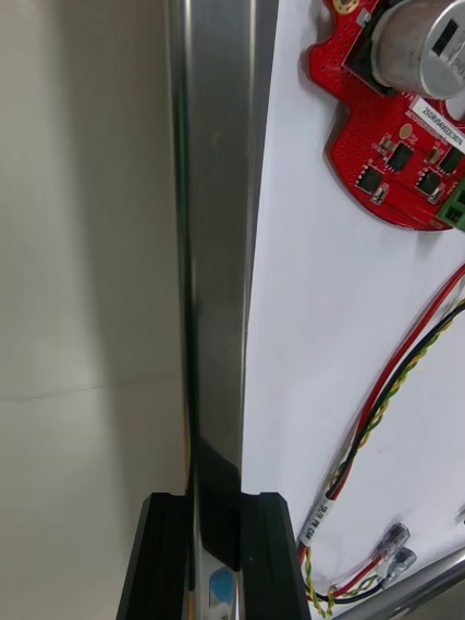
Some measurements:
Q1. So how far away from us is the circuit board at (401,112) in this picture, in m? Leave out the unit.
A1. 0.122

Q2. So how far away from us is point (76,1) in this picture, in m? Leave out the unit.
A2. 0.081

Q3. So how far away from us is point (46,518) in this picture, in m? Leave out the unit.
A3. 0.138

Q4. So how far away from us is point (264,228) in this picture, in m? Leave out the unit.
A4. 0.124

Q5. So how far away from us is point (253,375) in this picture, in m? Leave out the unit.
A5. 0.150

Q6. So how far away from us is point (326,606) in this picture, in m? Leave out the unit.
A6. 0.259

